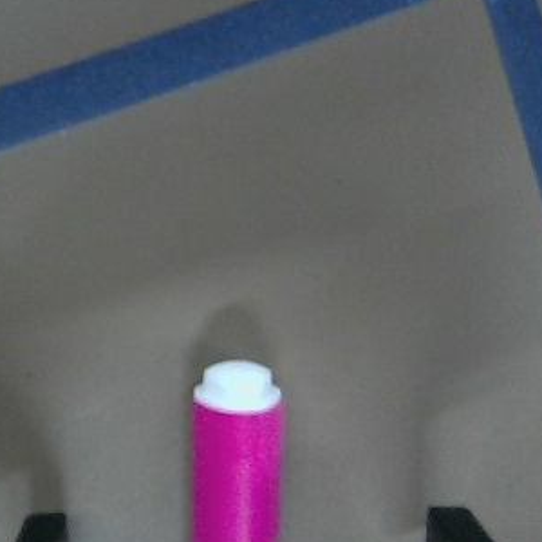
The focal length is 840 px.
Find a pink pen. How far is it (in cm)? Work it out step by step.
Position in the image: (237, 396)
Edges: (194, 520), (279, 521)
Size in pixels = √((279 - 194)² + (521 - 520)²) = 85 px
True size ≈ 1.5 cm
Distance = focal length · true size / size in pixels = 840 · 1.5 / 85 = 14.8 cm
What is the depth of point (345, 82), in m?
0.15
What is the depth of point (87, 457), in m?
0.15
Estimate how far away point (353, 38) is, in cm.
15.0
